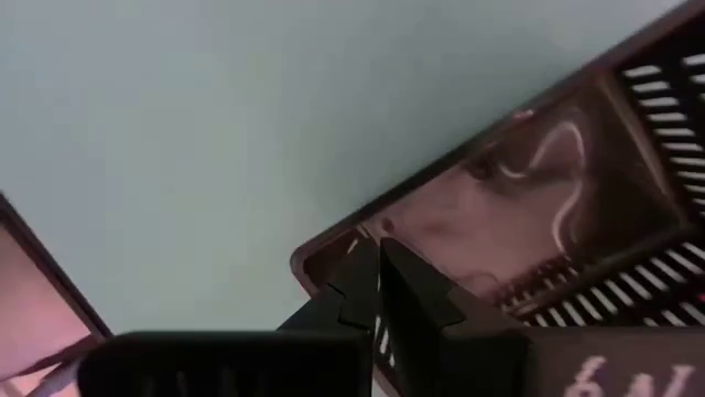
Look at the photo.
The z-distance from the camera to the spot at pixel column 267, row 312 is 212 millimetres.
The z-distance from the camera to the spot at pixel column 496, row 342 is 44 millimetres.
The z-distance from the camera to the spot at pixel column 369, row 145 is 175 millimetres.
